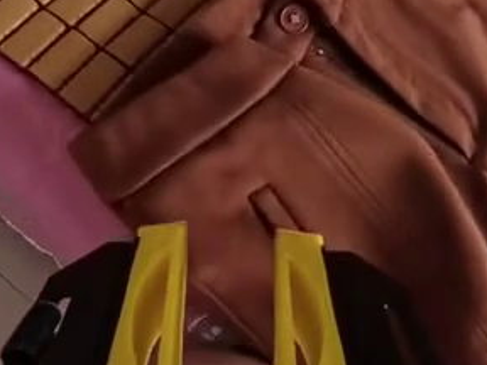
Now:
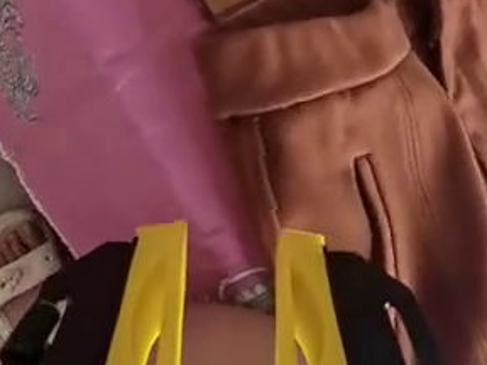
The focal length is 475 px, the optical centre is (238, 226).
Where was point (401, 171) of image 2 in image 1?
[325, 179]
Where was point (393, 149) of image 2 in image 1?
[303, 164]
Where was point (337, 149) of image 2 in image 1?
[216, 199]
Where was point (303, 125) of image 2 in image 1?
[171, 192]
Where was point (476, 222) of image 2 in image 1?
[436, 201]
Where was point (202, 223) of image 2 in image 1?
hidden
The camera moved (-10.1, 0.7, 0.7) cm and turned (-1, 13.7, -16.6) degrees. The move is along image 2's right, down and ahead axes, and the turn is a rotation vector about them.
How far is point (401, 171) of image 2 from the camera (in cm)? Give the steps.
Same point in image 1: (325, 179)
Lens distortion: too large to triangulate
Depth: about 24.6 cm
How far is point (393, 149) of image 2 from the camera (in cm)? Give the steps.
Same point in image 1: (303, 164)
Lens distortion: too large to triangulate
Depth: about 24.0 cm
